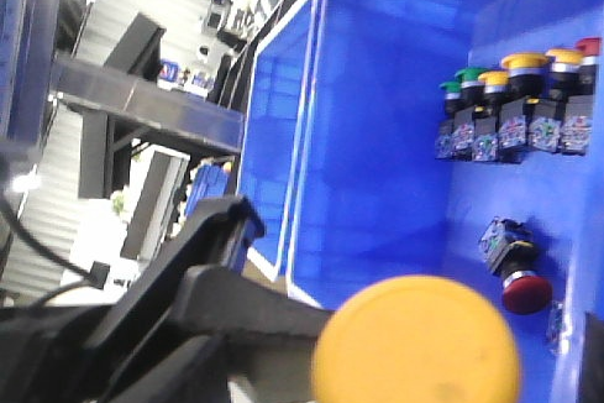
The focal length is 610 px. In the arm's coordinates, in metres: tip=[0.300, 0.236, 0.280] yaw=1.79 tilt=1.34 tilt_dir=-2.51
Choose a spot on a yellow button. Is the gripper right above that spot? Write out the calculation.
Yellow button: pixel (418, 375)
Where the gripper would land: (407, 374)
Error right in the picture ≈ 0.003 m
Error up in the picture ≈ -0.002 m
Picture right, in the arm's axes = (cos(yaw), sin(yaw)) = (cos(1.79), sin(1.79)) = (-0.217, 0.976)
Picture up, in the arm's axes = (-sin(yaw), cos(yaw)) = (-0.976, -0.217)
Move = error right × picture right + error up × picture up = 0.003 × (-0.217, 0.976) + (-0.002) × (-0.976, -0.217) = (0.001, 0.003) m
Target = tip + move = (0.300, 0.236) + (0.001, 0.003) = (0.301, 0.239) m
Length of the move = √(0.001² + 0.003²) = 0.003 m
Lined up (within 0.02 m)? 0.003 < 0.02, so yes
